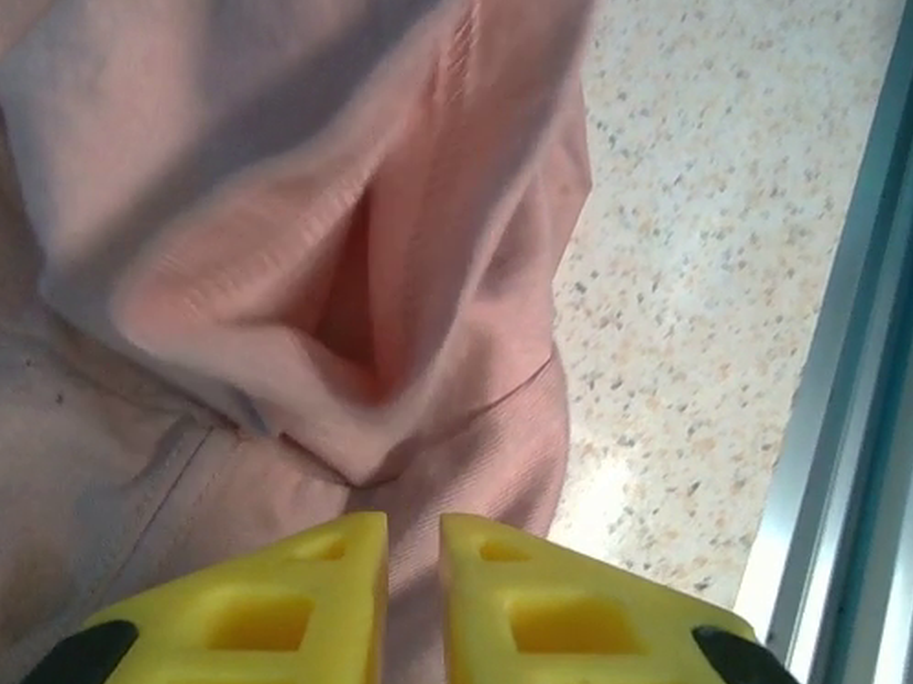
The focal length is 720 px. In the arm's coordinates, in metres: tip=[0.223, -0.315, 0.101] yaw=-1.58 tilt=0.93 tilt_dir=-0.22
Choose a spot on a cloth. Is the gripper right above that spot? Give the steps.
Cloth: pixel (206, 175)
Where the gripper would land: (317, 580)
Gap right in the picture ≈ -0.034 m
Gap up in the picture ≈ 0.063 m
Picture right, in the arm's axes = (cos(yaw), sin(yaw)) = (cos(-1.58), sin(-1.58)) = (-0.009, -1.000)
Picture up, in the arm's axes = (-sin(yaw), cos(yaw)) = (1.000, -0.009)
Move = gap right · picture right + gap up · picture up = -0.034 · (-0.009, -1.000) + 0.063 · (1.000, -0.009) = (0.063, 0.033) m
New position = tip + move = (0.223, -0.315) + (0.063, 0.033) = (0.286, -0.282) m
Distance to move = √(0.063² + 0.033²) = 0.071 m
Lined up (within 0.02 m)? 0.071 ≥ 0.02, so no
